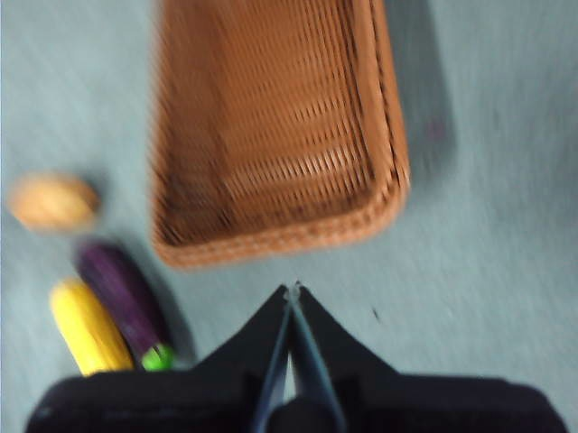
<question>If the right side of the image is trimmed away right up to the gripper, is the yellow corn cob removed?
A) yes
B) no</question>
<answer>B)</answer>
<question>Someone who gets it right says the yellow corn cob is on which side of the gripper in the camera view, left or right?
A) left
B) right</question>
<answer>A)</answer>
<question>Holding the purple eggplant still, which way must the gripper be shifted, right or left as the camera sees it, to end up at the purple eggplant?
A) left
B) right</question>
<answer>A)</answer>
